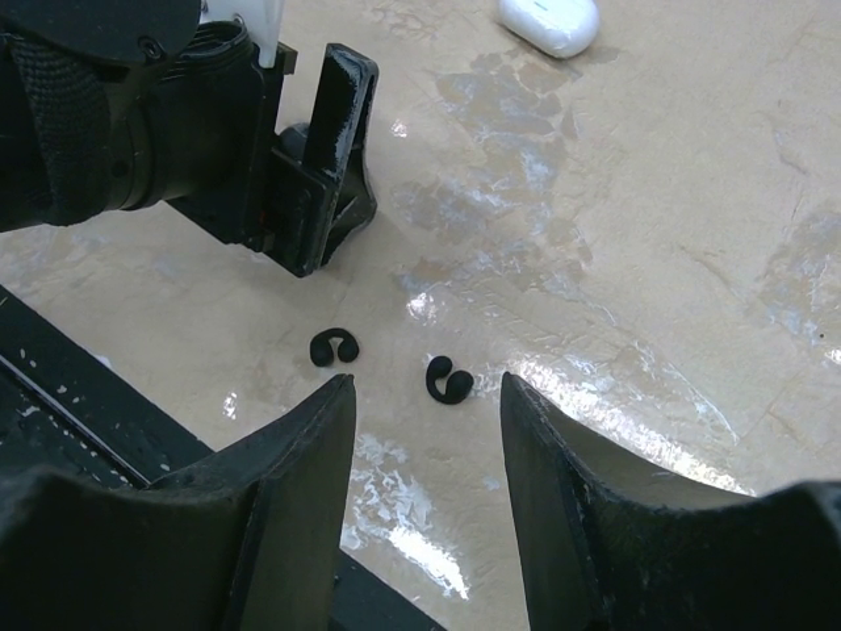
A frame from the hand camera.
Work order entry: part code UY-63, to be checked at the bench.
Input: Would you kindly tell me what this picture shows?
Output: A pair of dark gripper fingers is seen above two small black curved objects, with black equipment at the upper left and a rounded white object near the top.
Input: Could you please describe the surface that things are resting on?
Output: It is a glossy beige surface with uneven grey patches.
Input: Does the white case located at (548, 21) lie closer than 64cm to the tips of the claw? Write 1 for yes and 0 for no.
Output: 1
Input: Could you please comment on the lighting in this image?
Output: Fairly dim, with bright reflections.
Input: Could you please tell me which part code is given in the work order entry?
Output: The part code is UY-63.
